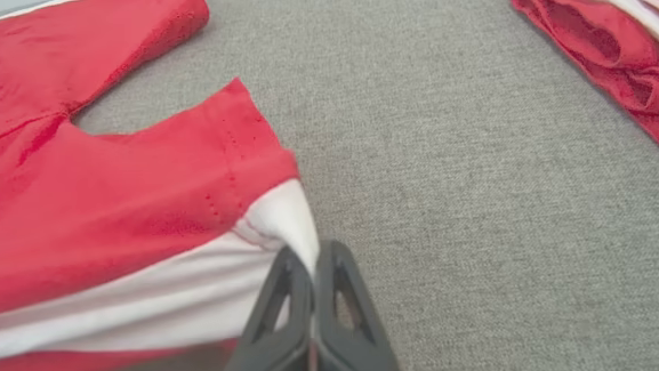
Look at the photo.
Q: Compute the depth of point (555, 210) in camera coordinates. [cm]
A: 17.7cm
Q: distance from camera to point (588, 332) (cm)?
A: 14.8cm
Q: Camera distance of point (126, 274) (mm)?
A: 121mm
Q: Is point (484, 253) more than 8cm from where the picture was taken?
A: yes
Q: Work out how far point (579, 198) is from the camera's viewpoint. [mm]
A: 179mm
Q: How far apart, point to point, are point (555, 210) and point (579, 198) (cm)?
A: 0.9cm
